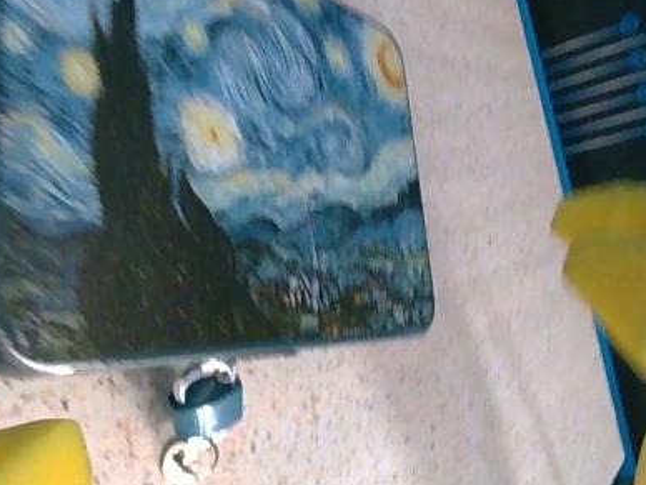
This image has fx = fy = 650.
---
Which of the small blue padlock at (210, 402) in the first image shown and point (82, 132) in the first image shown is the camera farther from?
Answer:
It would be the small blue padlock at (210, 402) in the first image shown.
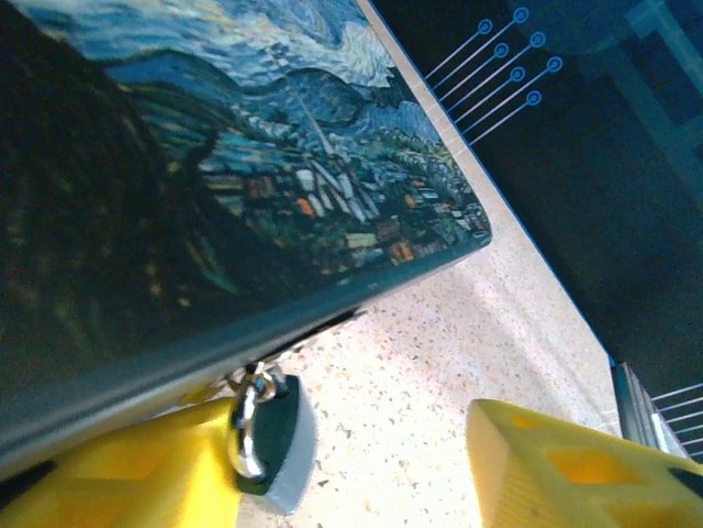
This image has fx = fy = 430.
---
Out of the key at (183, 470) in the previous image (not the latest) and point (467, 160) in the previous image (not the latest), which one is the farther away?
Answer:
It would be point (467, 160) in the previous image (not the latest).
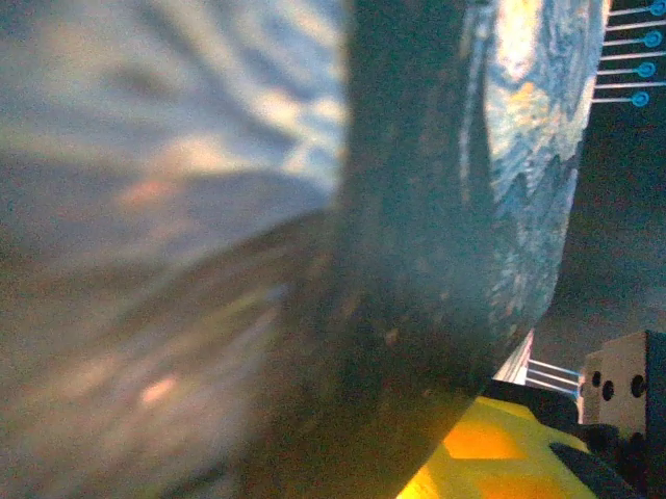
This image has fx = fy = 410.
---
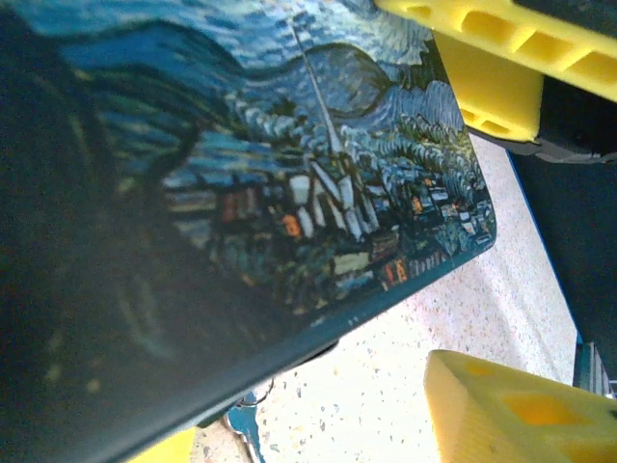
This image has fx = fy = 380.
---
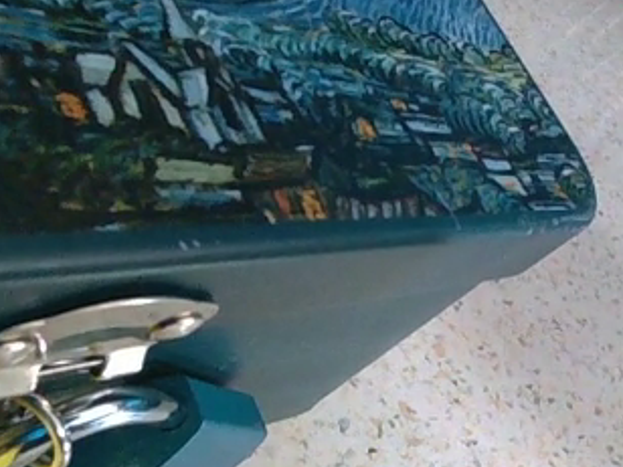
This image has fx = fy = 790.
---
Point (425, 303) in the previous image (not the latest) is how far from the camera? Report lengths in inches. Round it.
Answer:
I'd say 9 in.
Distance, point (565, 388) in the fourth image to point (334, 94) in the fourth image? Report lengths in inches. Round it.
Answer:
It's about 3 in.
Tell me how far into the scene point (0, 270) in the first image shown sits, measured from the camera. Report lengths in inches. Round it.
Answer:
Its depth is about 5 in.
